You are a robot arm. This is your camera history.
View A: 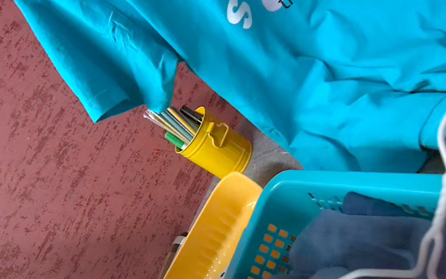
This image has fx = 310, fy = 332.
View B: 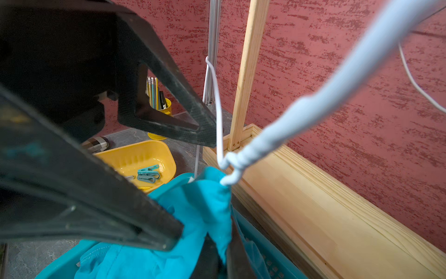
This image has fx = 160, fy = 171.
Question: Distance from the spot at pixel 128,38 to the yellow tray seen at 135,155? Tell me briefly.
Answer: Somewhere around 428 mm.

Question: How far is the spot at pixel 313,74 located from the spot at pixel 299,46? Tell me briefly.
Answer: Around 89 mm, point to point.

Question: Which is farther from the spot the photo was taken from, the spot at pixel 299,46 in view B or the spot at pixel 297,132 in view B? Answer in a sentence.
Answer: That would be the spot at pixel 299,46 in view B.

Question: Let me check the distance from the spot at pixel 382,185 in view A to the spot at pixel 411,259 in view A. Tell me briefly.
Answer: Straight line: 50 mm.

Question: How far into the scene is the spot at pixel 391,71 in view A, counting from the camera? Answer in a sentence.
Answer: It's roughly 343 mm from the lens.

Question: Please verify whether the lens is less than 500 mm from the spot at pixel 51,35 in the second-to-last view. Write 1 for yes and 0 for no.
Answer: 1

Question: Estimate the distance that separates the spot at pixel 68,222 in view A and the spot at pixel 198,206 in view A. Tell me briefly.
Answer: Best guess: 275 mm.

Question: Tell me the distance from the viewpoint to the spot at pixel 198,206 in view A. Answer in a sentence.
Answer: It's roughly 776 mm from the lens.

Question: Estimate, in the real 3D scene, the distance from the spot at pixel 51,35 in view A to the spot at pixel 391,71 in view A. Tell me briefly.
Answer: Just about 354 mm.

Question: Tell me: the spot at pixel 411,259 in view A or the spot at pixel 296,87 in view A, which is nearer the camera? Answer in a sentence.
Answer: The spot at pixel 411,259 in view A is nearer.

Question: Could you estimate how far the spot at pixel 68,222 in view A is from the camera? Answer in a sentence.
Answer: I'd say 657 mm.

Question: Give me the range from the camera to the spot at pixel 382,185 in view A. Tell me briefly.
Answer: Roughly 198 mm from the viewpoint.

